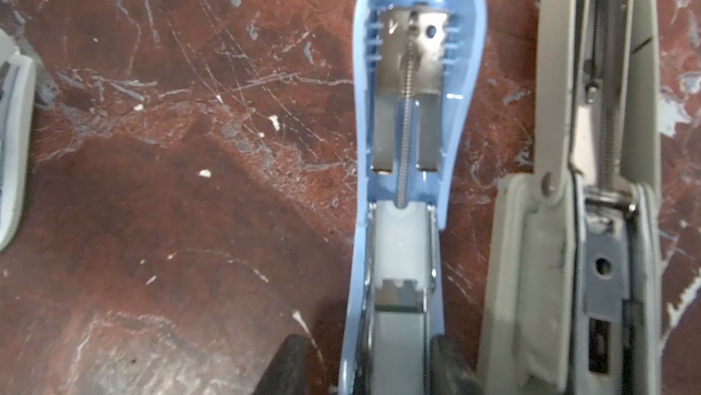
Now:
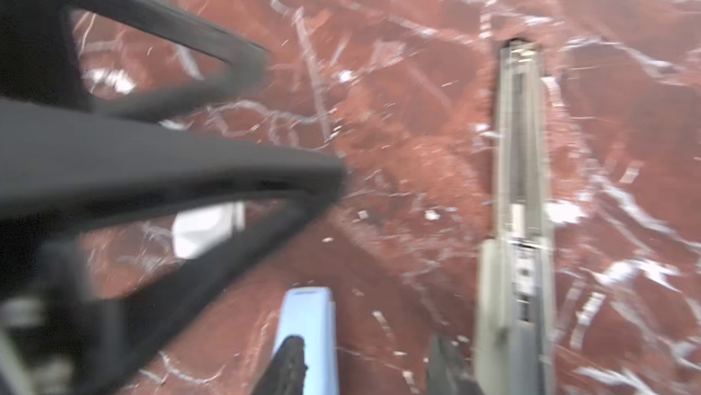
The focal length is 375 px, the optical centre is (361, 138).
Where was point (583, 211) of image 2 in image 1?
[688, 113]
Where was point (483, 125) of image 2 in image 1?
out of view
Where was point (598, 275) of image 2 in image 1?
out of view
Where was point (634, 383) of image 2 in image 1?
out of view
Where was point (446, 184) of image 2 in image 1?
hidden
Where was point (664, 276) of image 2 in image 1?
out of view
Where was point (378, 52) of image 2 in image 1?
out of view
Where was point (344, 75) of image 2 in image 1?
out of view
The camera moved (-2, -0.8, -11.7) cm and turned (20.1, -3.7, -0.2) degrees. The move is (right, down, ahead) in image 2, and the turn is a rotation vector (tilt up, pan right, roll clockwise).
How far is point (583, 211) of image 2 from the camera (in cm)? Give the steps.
Same point in image 1: (688, 113)
Lens distortion: small
Without the rotation = (688, 113) rotated by (-20.1, 3.7, 0.2) degrees = (748, 252)
Disparity in x = 748 - 583 = 165 px
Pixels from centre = 748 - 361 = 387 px
Depth = (focal length * move right - pixels from centre * move ahead) / disparity = (375 * (-2) - 387 * (-11.7)) / 165 = (-750 - (-4527.9)) / 165 = 3777.9 / 165 = 22.9 cm
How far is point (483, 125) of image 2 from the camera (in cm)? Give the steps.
Same point in image 1: out of view, so can't triangulate
Estimated depth ≈ 26.2 cm
